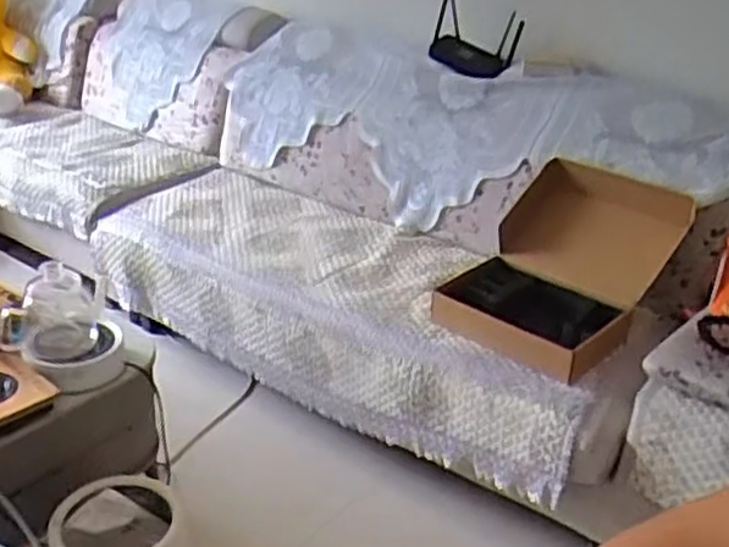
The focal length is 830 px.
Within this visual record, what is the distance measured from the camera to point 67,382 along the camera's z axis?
1477mm

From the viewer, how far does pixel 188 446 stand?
1997mm

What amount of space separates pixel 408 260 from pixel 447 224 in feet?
0.658

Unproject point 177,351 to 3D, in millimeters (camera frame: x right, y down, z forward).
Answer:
(-508, 211, 2240)

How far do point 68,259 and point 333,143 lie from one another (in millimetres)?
886

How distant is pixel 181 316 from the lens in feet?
7.429

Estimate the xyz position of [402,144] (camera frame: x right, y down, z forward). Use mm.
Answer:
(109, -374, 2423)

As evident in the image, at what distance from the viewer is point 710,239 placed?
198.3cm

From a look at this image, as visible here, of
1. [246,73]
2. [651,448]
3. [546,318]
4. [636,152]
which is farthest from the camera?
[246,73]

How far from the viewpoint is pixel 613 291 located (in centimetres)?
190.2

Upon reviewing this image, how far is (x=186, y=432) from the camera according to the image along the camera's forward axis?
2017 mm

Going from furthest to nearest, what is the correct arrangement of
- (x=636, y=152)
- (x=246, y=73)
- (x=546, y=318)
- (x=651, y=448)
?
(x=246, y=73) → (x=636, y=152) → (x=546, y=318) → (x=651, y=448)

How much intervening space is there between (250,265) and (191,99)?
78.5cm

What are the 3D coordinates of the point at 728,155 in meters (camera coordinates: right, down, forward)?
(0.883, -0.286, 2.071)

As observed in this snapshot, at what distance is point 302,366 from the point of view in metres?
2.022

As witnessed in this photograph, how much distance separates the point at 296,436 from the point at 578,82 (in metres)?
1.176

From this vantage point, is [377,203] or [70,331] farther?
[377,203]

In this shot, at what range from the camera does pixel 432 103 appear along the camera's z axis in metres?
2.402

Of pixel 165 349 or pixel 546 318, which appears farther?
pixel 165 349

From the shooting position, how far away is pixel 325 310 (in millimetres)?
1928

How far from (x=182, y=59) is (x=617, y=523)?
200.1 centimetres

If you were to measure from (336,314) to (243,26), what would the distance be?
1.242m

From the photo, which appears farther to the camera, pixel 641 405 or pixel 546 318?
pixel 546 318
